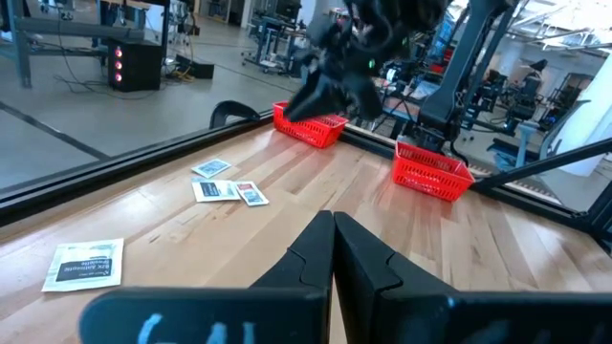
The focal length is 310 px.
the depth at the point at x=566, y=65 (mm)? 3088 mm or so.
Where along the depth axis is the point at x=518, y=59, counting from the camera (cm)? About 316.1 cm from the camera.
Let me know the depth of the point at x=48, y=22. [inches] Somewhere near 95.6 in.
